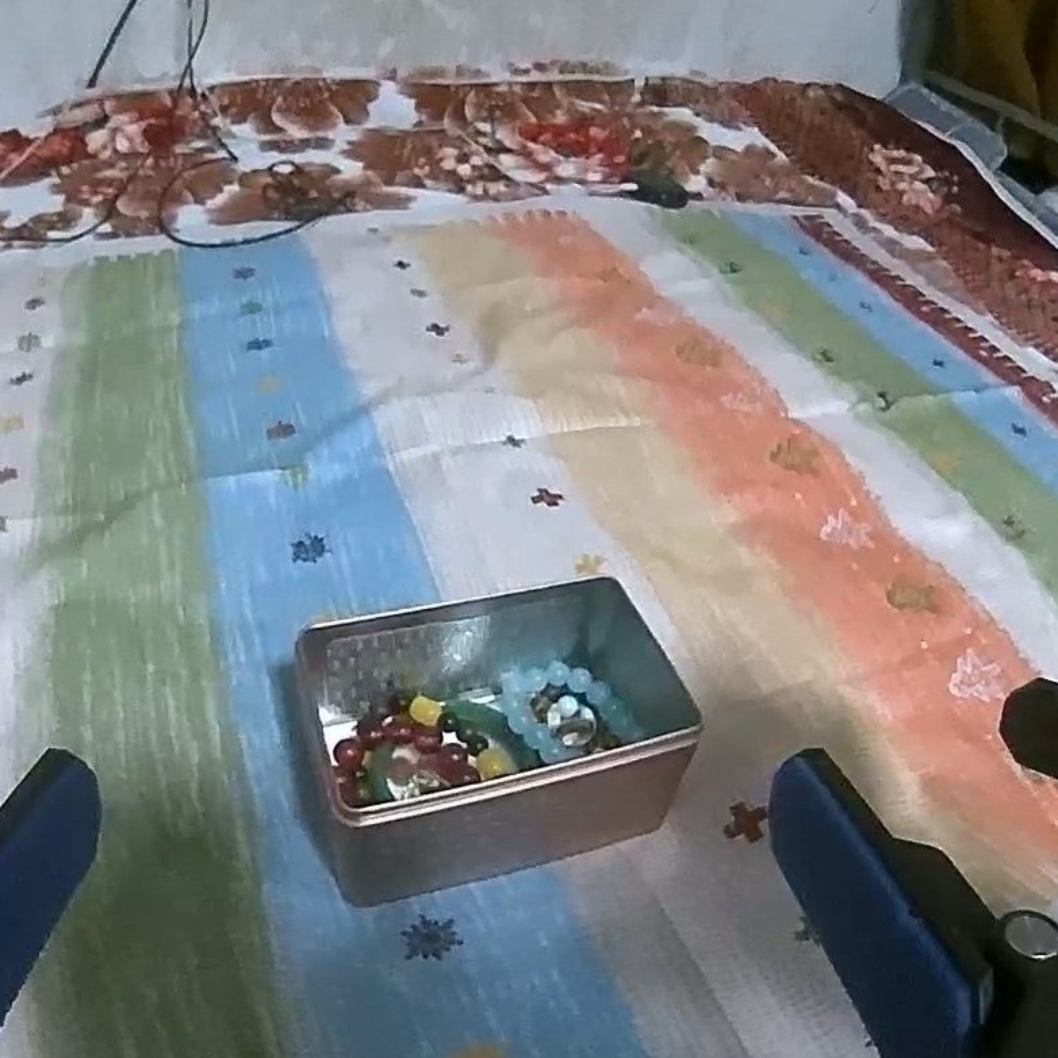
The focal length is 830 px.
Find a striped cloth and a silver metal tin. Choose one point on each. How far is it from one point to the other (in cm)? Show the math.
Striped cloth: at (149, 518), depth: about 46.5 cm
Silver metal tin: at (503, 830), depth: about 29.2 cm
Difference in the image plane: about 22.4 cm
Depth difference = 46.5 - 29.2 = 17.3 cm
Total distance = sqrt(difference in the image plane^2 + depth difference^2) = sqrt(22.4^2 + 17.3^2) = 28.3 cm
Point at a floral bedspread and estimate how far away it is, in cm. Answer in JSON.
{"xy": [420, 133], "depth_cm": 96.4}
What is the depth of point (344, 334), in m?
0.636
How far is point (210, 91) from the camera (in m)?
0.969
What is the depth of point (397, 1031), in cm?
25.7
